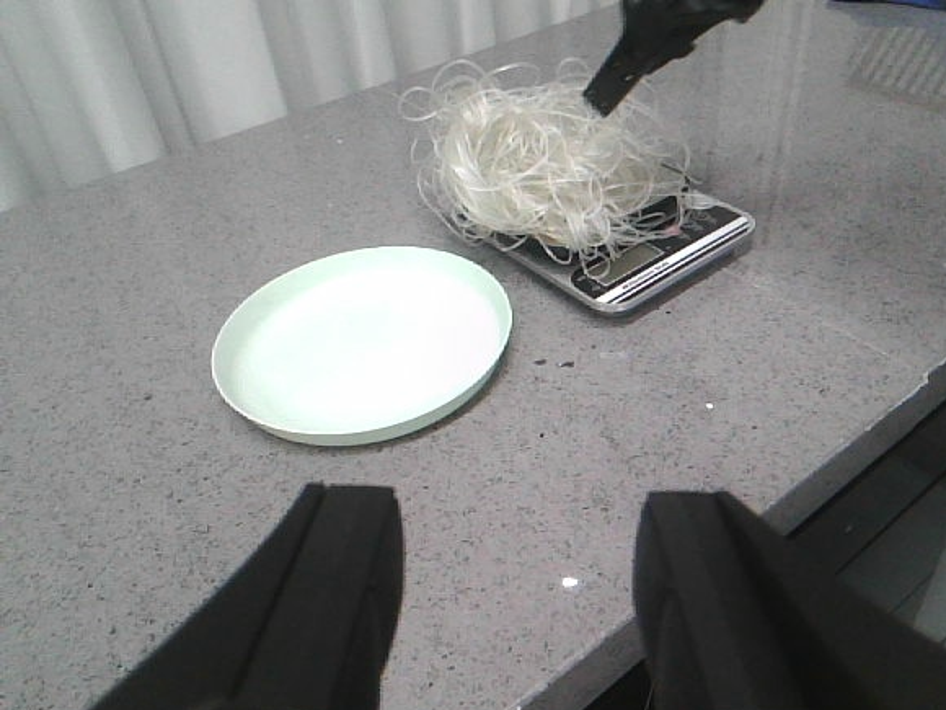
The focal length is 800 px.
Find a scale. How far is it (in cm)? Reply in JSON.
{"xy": [614, 286], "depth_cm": 50.7}
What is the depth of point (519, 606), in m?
0.360
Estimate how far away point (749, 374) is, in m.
0.466
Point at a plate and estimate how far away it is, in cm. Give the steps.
Position in the image: (364, 343)
Endpoints: (216, 383), (509, 310)
Size in pixels = √((509 − 216)² + (383 − 310)²) = 302 px
Physical size ≈ 17.7 cm
Distance from the camera = focal length × physical size ÷ size in pixels = 800 × 17.7 ÷ 302 = 46.9 cm
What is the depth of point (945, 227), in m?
0.568
